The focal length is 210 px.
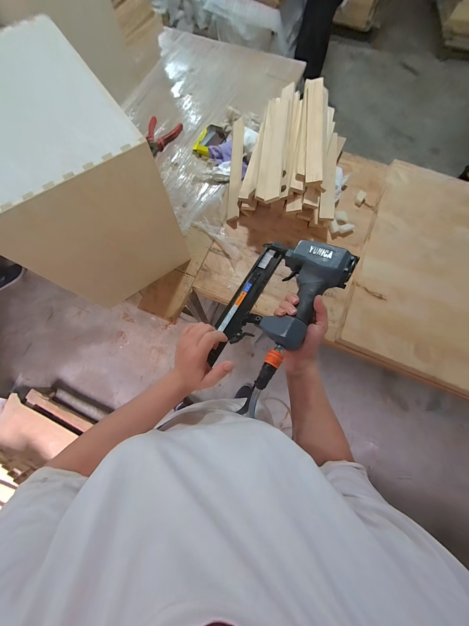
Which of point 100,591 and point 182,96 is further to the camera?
point 182,96

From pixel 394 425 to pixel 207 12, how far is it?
2568mm

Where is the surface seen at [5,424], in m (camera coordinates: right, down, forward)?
(-1.146, 0.556, 1.067)

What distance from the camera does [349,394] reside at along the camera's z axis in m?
1.282

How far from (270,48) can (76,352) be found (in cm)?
206.8

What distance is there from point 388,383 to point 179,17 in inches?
101.12

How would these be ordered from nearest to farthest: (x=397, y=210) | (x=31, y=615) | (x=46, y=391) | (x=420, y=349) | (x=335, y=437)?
(x=31, y=615) < (x=335, y=437) < (x=420, y=349) < (x=397, y=210) < (x=46, y=391)

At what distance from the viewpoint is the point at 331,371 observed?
129.8cm

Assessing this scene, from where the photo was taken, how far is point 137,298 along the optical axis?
608 millimetres

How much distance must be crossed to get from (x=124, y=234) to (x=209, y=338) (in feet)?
0.969

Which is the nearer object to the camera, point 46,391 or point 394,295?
point 394,295

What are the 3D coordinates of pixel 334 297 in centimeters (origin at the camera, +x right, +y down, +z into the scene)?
(28.6, -4.6, 61.1)

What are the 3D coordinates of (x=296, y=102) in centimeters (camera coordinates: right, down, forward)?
(18.4, -63.0, 64.1)

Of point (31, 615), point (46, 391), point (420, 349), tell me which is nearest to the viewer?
point (31, 615)

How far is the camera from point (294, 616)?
0.137 m

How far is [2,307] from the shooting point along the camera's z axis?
1.364m

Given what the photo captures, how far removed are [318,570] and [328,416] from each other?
22.0 centimetres

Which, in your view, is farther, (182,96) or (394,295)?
(182,96)

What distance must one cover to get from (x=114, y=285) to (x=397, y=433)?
1.638 m

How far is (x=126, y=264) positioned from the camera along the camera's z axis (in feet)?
1.620

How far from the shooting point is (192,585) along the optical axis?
0.143 metres

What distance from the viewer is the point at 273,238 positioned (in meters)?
0.662

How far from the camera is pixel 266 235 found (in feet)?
2.184
